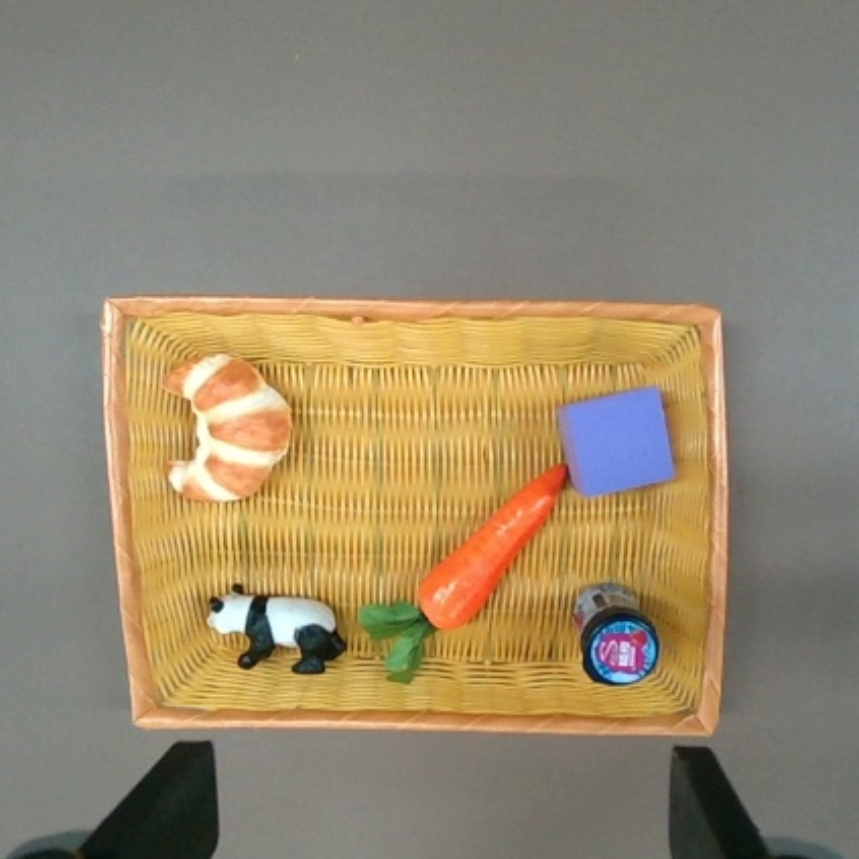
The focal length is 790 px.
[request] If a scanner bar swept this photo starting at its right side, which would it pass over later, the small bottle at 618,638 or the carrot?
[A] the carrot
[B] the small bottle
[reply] [A]
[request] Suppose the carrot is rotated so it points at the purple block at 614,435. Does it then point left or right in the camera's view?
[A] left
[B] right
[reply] [B]
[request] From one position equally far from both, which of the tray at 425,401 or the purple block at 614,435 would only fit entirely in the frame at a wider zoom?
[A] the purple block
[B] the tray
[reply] [B]
